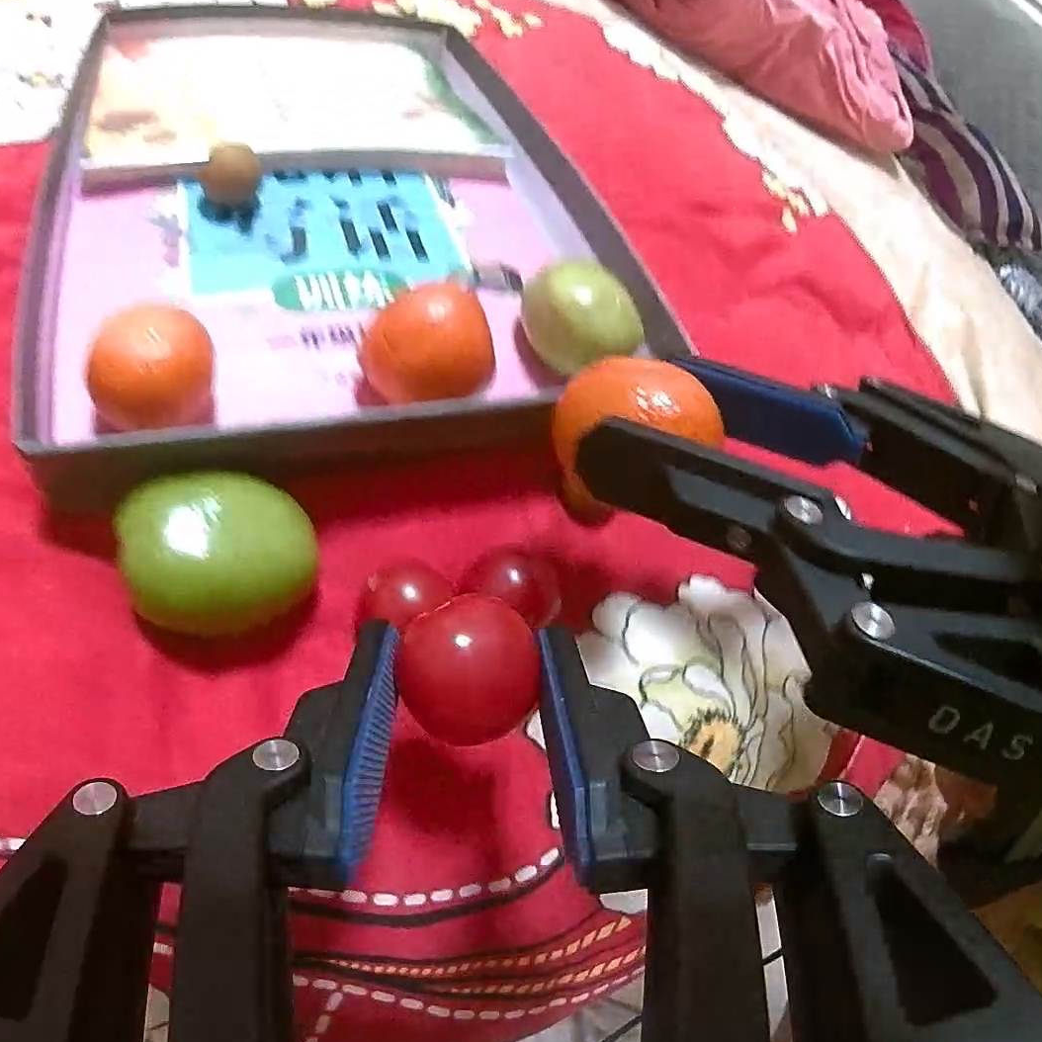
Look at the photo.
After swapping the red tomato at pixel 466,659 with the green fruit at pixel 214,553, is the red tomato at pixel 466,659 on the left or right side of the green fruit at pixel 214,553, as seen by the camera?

left

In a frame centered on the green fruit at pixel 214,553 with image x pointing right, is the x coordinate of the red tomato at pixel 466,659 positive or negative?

positive

